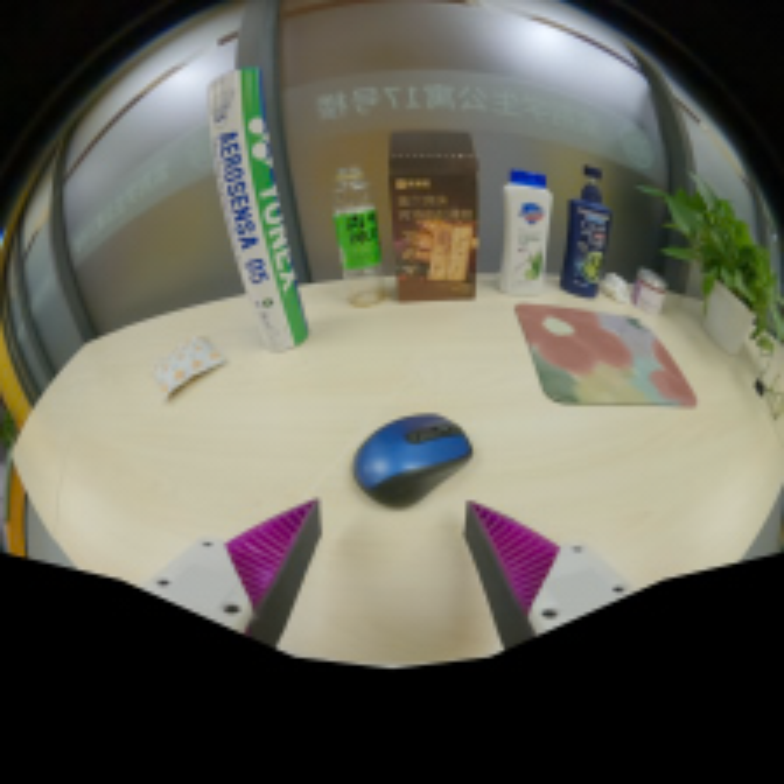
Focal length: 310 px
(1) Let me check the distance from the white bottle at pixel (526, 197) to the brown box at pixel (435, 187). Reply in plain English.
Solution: approx 134 mm
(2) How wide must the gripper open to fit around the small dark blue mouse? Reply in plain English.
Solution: About 52 mm across.
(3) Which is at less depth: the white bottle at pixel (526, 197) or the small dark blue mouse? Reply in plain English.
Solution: Going with the small dark blue mouse.
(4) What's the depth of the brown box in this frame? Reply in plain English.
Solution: 325 mm, roughly.
